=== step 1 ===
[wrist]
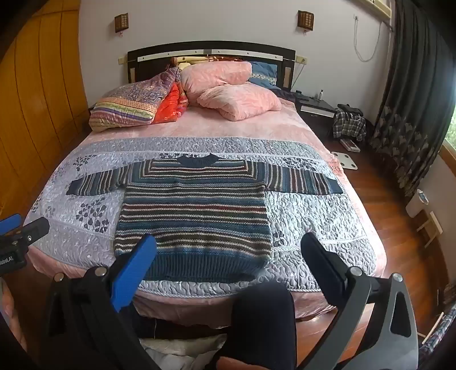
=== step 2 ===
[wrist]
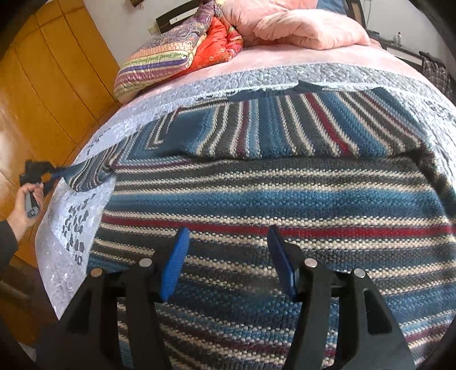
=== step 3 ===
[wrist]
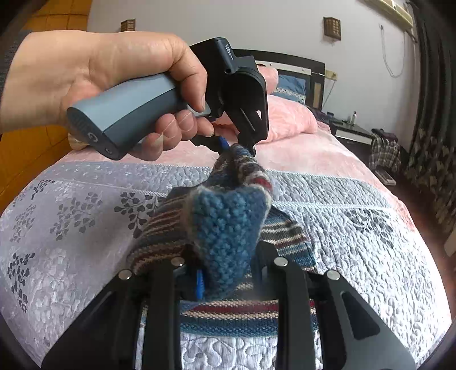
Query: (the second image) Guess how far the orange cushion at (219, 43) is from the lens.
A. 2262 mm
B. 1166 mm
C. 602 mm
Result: C.
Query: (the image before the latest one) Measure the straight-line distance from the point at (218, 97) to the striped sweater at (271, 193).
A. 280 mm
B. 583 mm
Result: A.
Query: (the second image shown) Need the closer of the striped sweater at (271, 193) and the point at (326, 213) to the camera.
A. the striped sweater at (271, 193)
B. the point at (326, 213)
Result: B.
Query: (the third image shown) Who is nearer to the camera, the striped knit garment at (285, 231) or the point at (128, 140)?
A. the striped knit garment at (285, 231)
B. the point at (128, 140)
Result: B.
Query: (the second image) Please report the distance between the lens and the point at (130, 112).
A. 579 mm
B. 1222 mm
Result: A.
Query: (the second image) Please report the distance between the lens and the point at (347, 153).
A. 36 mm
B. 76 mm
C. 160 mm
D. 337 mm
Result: C.
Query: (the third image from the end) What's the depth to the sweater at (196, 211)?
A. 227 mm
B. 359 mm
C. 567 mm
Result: C.
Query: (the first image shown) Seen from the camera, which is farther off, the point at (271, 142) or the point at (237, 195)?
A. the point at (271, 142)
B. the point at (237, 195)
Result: A.
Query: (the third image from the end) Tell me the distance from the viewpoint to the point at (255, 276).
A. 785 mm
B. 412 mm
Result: B.
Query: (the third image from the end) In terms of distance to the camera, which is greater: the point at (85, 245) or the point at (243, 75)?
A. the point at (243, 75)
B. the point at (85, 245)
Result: A.
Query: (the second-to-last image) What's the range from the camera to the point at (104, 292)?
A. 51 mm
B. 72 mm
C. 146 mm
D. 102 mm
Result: A.
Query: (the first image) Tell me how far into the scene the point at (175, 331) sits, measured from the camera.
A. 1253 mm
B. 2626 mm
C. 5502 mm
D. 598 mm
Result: D.
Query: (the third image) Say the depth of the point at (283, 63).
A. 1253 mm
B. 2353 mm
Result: A.
